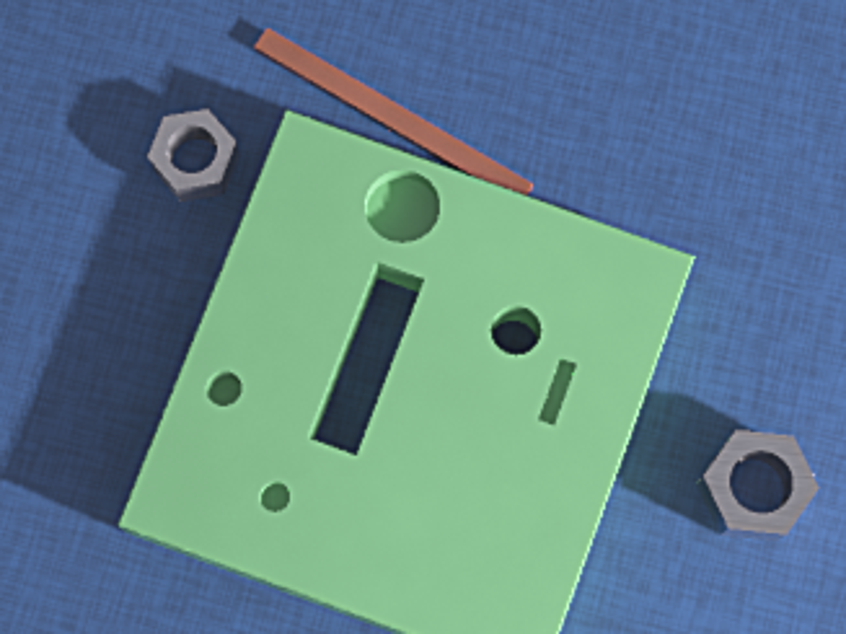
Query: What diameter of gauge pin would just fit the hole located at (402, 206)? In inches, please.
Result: 1.0
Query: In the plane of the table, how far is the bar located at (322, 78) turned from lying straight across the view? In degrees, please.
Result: 32
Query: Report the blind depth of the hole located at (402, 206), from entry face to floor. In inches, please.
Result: 0.3
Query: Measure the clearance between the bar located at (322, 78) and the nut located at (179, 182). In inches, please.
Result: 1.2
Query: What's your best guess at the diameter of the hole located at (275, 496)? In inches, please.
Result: 0.4
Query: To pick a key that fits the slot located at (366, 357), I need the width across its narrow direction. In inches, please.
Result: 0.7
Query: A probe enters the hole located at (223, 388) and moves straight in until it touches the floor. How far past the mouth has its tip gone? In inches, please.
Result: 0.3
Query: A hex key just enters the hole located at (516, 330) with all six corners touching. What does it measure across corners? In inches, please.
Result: 0.6
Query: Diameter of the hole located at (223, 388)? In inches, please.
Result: 0.5
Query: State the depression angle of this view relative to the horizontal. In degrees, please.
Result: 76
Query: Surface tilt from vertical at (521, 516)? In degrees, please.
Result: 90
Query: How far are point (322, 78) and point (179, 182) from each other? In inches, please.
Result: 2.4
